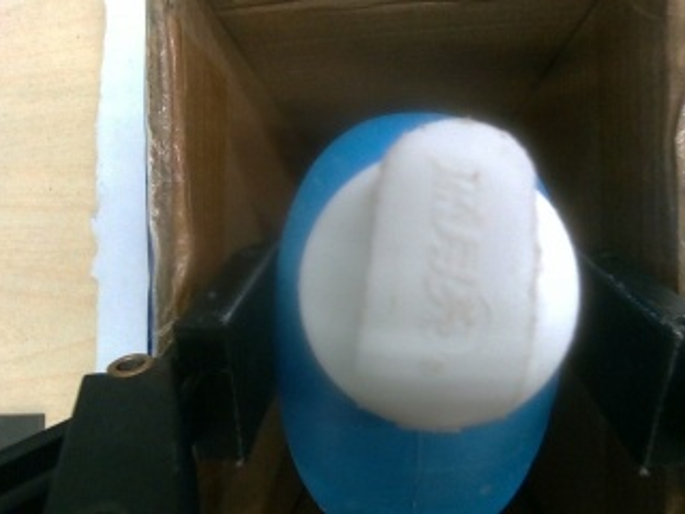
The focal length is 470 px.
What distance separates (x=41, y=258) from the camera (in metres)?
0.287

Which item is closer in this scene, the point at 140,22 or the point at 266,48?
the point at 266,48

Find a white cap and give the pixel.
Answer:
[437, 290]

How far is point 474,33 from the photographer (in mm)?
122

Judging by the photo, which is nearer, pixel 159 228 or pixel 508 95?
pixel 159 228

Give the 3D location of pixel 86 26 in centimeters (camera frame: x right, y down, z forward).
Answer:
(-15.5, -14.0, 29.2)

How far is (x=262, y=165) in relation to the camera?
5.91 inches

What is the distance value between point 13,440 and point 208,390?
28.3cm

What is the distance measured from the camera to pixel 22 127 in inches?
11.58

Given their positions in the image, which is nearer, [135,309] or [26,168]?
[135,309]

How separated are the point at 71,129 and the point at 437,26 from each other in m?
0.252

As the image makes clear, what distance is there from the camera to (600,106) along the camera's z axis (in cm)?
11.1

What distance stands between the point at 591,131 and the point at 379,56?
6.2 cm

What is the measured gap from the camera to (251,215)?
0.136m

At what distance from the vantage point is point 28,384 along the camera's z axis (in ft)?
0.930

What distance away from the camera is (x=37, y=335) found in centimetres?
28.5

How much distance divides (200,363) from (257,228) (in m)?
0.074

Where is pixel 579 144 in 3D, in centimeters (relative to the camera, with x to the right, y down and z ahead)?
(6.5, -3.1, 12.3)
